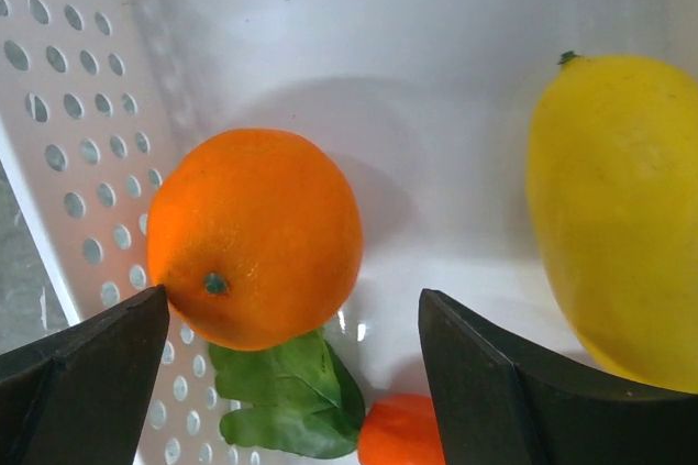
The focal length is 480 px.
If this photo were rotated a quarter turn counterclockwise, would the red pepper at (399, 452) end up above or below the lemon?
Below
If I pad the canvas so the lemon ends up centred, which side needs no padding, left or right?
Left
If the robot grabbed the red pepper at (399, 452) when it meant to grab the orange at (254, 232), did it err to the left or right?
Right
